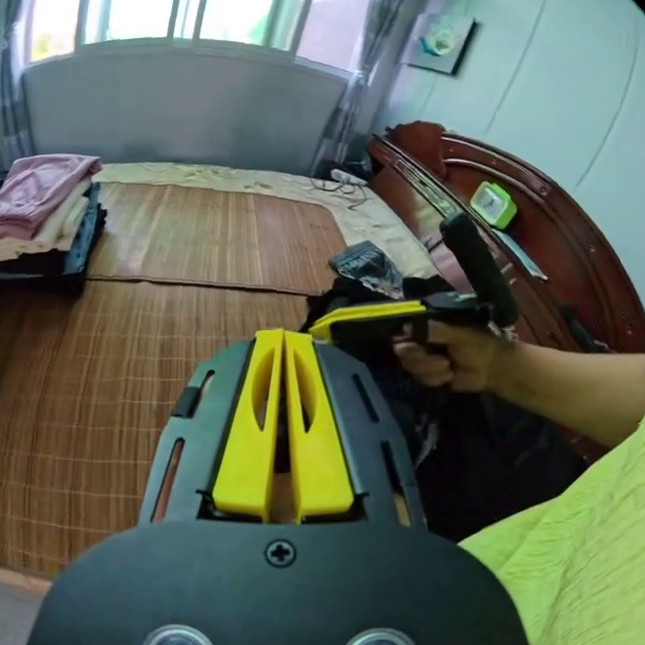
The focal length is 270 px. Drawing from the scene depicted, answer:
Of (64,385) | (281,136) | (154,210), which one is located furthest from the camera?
(281,136)

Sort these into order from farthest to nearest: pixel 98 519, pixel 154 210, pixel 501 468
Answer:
1. pixel 154 210
2. pixel 501 468
3. pixel 98 519

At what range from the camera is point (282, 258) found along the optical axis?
34.79 inches

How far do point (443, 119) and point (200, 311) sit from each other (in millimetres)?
1680

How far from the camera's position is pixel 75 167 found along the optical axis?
44.7 centimetres

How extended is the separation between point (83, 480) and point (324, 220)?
1.21 metres

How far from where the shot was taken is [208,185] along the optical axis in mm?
1071

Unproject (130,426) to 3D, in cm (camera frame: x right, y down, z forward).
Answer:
(-35.7, 19.5, 40.8)

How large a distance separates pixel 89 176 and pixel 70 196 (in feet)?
0.43

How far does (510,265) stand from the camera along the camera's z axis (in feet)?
2.86

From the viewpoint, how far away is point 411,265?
1060mm

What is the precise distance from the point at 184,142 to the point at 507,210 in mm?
1999

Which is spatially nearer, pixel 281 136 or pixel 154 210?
pixel 154 210

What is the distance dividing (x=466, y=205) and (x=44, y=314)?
1533mm

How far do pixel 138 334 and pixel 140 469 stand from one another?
0.30 m

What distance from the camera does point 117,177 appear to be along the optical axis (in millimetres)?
914

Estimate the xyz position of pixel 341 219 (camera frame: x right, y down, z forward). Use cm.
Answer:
(9.5, -47.5, 122.6)

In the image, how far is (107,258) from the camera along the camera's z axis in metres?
0.62

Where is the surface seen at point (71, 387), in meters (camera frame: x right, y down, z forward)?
(-0.505, 0.128, 0.395)

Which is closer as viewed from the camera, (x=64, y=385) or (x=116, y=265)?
(x=64, y=385)

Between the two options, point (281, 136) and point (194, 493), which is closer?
point (194, 493)

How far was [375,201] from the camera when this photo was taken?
55.55 inches

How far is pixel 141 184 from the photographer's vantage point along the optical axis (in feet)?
3.04
